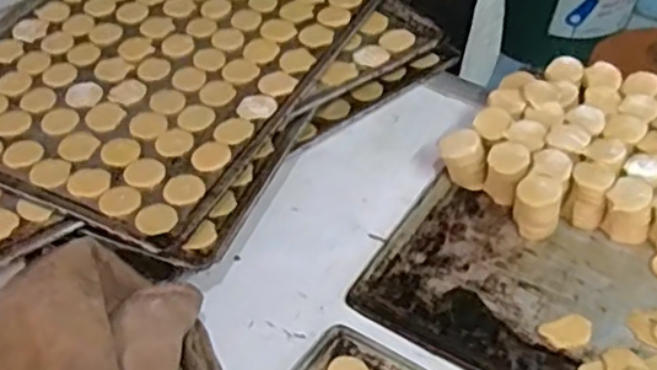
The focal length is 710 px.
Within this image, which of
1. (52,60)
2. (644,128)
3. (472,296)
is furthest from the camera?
(52,60)

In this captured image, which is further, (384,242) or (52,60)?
(52,60)

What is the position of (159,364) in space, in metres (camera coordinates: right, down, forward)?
(-0.108, 0.114, 0.441)

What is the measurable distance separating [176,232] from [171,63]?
218mm

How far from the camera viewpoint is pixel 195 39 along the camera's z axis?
2.239 feet

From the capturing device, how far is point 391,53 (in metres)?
0.669

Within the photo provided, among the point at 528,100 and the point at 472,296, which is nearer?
the point at 472,296

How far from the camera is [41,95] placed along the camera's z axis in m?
0.629

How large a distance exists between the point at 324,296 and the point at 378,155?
160 mm

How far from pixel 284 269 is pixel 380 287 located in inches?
2.98

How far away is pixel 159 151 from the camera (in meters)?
0.571

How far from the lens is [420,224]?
577mm

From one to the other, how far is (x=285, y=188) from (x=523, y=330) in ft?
0.739

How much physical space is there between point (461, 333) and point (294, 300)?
0.403 feet

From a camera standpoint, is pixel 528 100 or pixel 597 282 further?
pixel 528 100

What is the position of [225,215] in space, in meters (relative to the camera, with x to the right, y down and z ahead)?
(-0.079, 0.024, 0.537)

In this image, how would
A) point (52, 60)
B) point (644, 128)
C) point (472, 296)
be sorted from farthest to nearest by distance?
point (52, 60) > point (644, 128) > point (472, 296)

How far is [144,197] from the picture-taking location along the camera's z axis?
1.745ft

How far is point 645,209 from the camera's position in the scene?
54.4 centimetres

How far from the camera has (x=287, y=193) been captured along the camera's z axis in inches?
24.00

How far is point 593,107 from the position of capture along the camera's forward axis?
613mm

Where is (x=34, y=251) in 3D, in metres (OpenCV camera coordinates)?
(-0.218, 0.049, 0.513)

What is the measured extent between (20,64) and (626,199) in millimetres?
538
